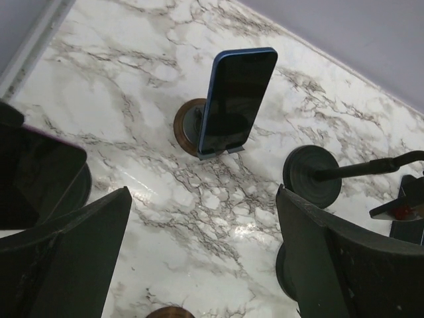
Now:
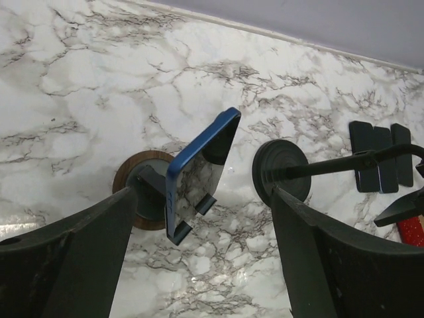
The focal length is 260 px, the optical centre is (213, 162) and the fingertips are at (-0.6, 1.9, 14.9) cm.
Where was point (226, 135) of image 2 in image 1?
[255, 58]
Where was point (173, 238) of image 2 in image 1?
[201, 154]
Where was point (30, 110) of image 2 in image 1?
[154, 43]
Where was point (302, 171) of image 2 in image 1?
[329, 174]
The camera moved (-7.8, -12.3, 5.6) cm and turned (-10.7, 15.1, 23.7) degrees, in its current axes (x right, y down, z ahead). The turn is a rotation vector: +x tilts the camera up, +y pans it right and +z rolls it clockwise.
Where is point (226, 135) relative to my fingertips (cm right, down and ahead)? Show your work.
Match in image 1: (255, 58)
Lens distortion: small
Without the rotation = (255, 58) rotated by (10.7, -15.1, -23.7) degrees = (127, 1)
Parallax in y = 1 - 135 = -134 px
Pixels from centre = 1 - 162 = -161 px
Depth = (focal length · move down - pixels from centre · move ahead) / parallax = (260 · (-12.3) - (-161) · 5.6) / (-134) = (-3198 - (-901.6)) / (-134) = -2296.4 / (-134) = 17.1 cm
Right of the camera = (x - centre x) · depth / focal length = (226 - 213) · 17.1 / 260 = 0.9 cm
Down from the camera = (y - centre y) · depth / focal length = (135 - 162) · 17.1 / 260 = -1.8 cm
Offset = (right, down, depth) - fingertips = (0.9, -1.8, 17.1) - (-0.6, 1.9, 14.9) = (1.5, -3.7, 2.2) cm
Between the fingers? no
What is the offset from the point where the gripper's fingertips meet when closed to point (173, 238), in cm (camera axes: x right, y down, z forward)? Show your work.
Match in image 1: (201, 154)
Lens distortion: small
Without the rotation = (201, 154) rotated by (10.7, -15.1, -23.7) degrees = (118, 125)
Parallax in y = 125 - 238 = -113 px
Pixels from centre = 125 - 162 = -37 px
Depth = (focal length · move down - pixels from centre · move ahead) / parallax = (260 · (-12.3) - (-37) · 5.6) / (-113) = (-3198 - (-207.2)) / (-113) = -2990.8 / (-113) = 26.5 cm
Right of the camera = (x - centre x) · depth / focal length = (173 - 213) · 26.5 / 260 = -4.1 cm
Down from the camera = (y - centre y) · depth / focal length = (238 - 162) · 26.5 / 260 = 7.7 cm
Offset = (right, down, depth) - fingertips = (-4.1, 7.7, 26.5) - (-0.6, 1.9, 14.9) = (-3.5, 5.8, 11.6) cm
Between the fingers? no
